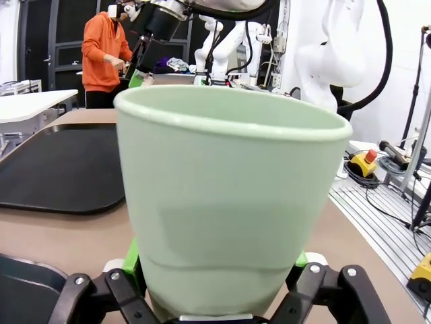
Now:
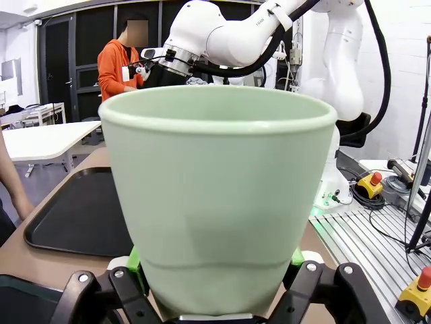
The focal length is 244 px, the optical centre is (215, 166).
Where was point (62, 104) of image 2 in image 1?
[39, 81]
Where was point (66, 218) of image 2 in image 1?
[28, 173]
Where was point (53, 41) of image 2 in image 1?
[35, 17]
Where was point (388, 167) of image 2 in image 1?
[380, 148]
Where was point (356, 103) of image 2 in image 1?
[358, 70]
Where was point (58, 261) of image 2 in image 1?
[12, 221]
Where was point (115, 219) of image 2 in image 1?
[87, 173]
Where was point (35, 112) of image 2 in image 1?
[11, 88]
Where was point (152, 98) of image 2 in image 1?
moved
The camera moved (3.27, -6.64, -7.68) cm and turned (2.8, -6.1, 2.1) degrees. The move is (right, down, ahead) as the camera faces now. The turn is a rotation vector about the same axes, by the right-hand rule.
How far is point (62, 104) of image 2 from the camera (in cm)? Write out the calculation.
In image 1: (39, 81)
Lens distortion: too large to triangulate
Depth ≈ 358.7 cm
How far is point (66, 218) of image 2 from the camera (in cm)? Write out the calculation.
In image 1: (28, 173)
Lens distortion: too large to triangulate
Depth ≈ 41.9 cm
